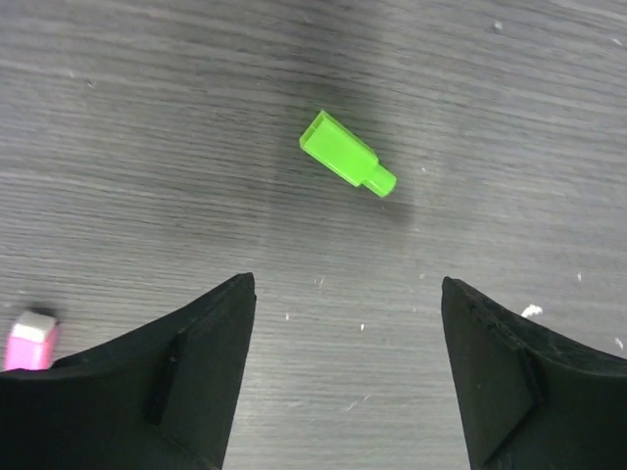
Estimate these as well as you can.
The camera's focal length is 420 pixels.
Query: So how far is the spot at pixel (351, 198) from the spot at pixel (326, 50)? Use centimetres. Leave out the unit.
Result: 5.3
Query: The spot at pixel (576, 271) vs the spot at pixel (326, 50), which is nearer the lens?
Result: spot at pixel (326, 50)
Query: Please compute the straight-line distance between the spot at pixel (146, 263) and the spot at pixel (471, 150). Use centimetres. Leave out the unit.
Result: 13.1
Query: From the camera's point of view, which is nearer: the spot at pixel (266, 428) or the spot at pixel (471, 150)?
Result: spot at pixel (471, 150)
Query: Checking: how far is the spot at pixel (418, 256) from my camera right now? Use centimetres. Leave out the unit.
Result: 17.5
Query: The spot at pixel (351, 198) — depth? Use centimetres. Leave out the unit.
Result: 16.0
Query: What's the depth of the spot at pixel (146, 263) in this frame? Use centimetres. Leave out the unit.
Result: 16.9
